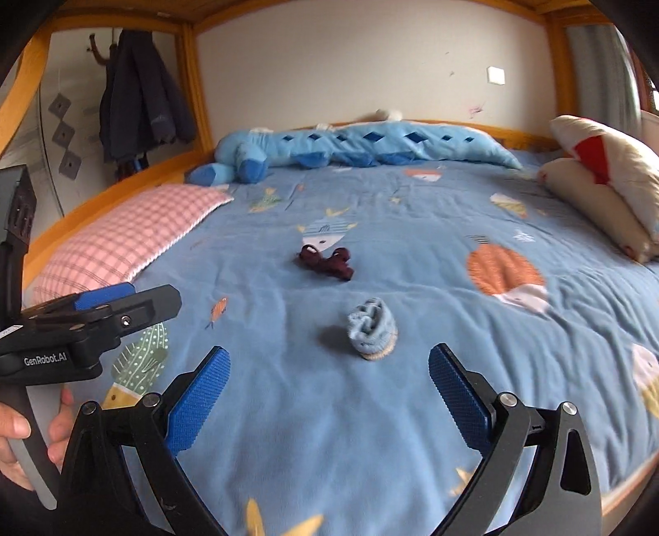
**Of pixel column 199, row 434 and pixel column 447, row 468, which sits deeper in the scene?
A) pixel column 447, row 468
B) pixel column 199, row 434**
B

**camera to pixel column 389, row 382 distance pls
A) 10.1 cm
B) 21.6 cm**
B

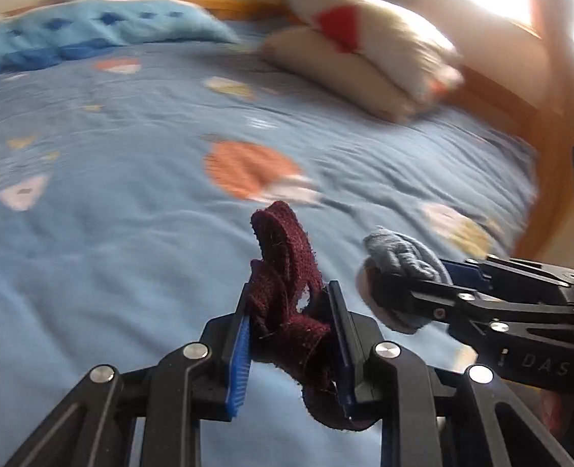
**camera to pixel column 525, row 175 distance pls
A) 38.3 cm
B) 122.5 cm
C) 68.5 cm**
C

